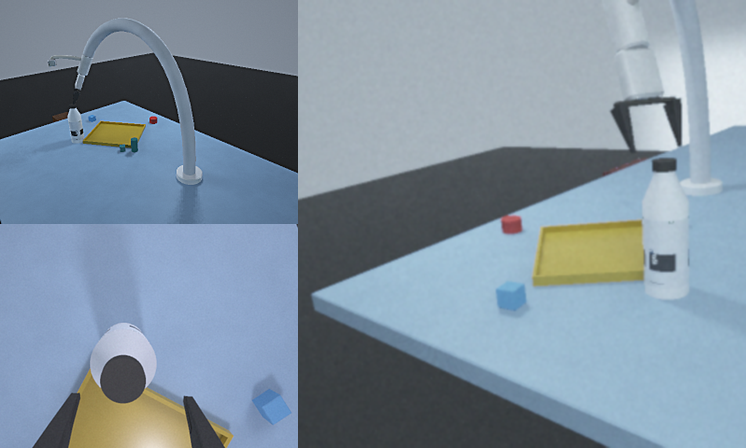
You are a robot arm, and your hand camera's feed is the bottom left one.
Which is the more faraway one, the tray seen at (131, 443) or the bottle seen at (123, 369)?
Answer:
Farther: the tray
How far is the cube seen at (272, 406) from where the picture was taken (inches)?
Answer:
Close to 13.6in.
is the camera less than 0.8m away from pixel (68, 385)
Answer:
yes
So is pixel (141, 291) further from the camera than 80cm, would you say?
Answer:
no
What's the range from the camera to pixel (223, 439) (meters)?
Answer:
Around 0.365m.
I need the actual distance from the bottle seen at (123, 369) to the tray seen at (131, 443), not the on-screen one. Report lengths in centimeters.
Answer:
Somewhere around 22.1cm.
